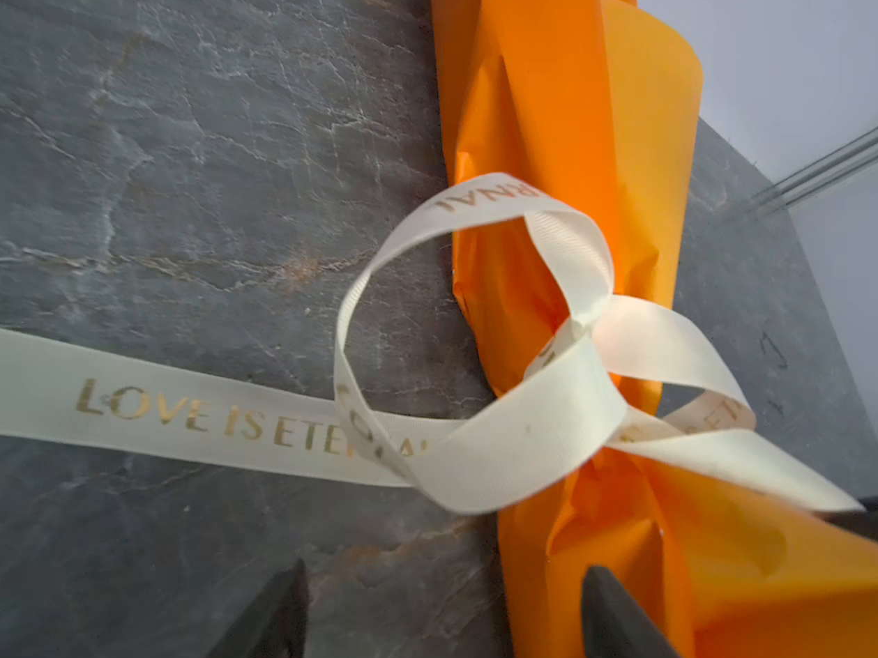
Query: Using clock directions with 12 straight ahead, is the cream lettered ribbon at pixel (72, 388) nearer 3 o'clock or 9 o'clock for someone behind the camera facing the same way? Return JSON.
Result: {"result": "9 o'clock"}
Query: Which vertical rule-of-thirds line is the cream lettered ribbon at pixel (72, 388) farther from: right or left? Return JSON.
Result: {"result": "right"}
